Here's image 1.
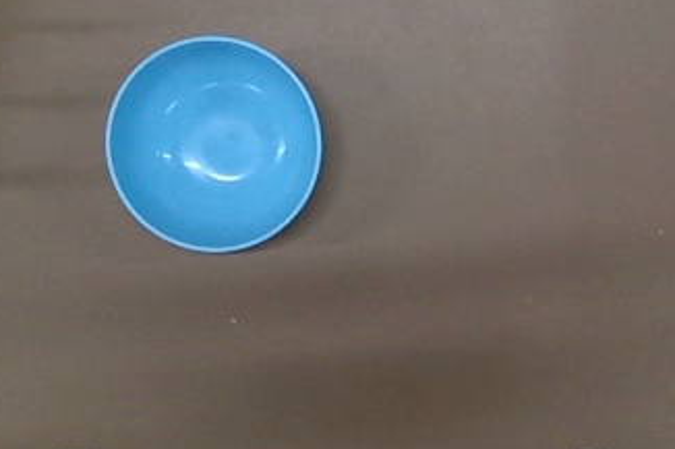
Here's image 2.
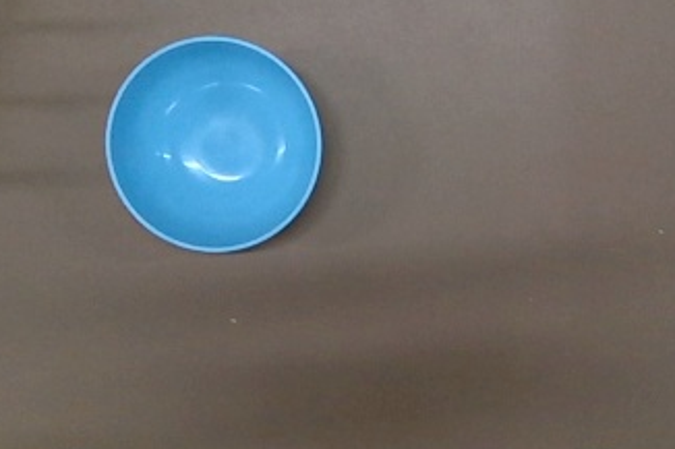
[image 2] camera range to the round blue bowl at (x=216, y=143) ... 53.6 cm
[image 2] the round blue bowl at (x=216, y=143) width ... 13.6 cm
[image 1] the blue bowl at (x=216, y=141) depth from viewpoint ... 53.5 cm
